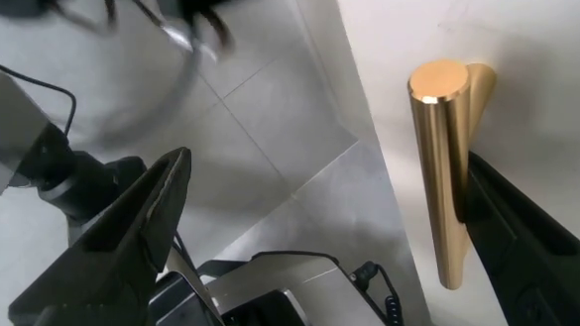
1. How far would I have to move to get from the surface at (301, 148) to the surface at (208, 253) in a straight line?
38.5cm
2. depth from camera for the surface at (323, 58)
66.4cm
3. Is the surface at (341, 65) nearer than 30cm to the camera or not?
no
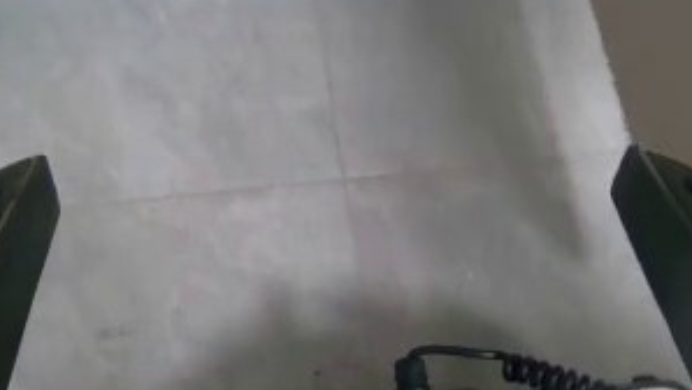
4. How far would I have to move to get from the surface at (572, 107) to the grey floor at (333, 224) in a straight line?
30.8cm
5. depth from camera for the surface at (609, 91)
88.9cm
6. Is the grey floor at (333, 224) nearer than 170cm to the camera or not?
yes
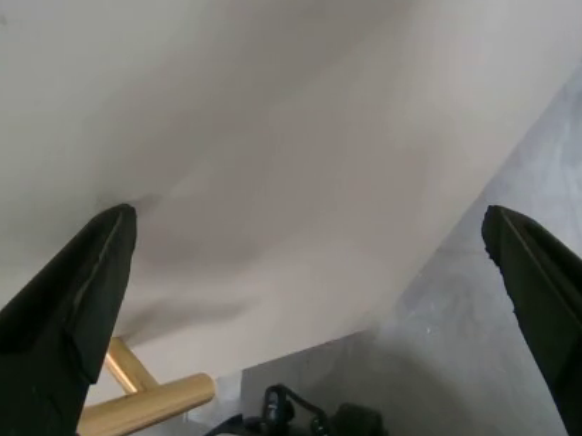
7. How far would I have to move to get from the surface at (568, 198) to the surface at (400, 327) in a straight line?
28.4cm
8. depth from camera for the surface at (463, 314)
65.1cm
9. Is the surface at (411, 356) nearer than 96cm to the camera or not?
yes
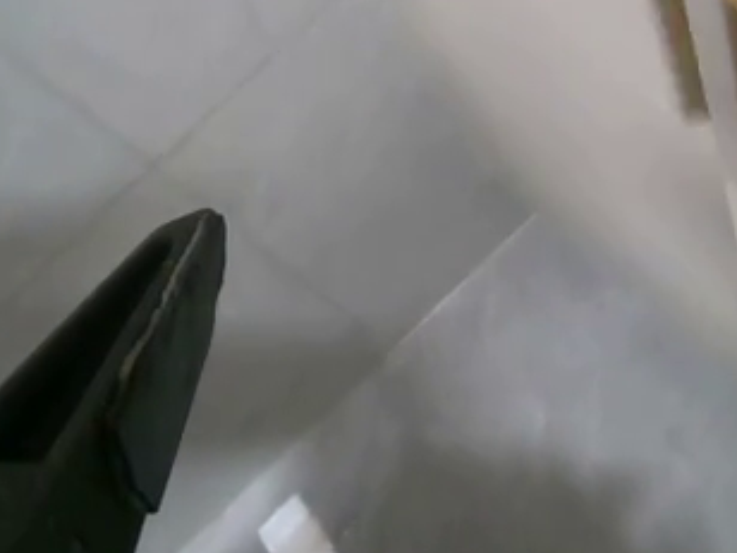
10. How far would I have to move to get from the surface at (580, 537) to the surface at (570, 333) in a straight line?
19.7cm
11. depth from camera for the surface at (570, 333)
78.3cm
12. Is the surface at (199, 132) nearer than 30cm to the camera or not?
no
